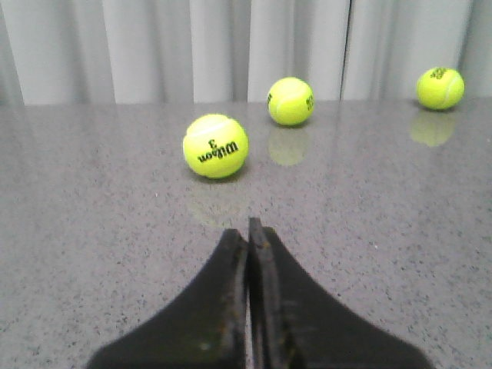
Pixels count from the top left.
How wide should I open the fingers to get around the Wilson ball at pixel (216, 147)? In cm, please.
6.9 cm
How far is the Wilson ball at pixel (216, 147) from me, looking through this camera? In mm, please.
373 mm
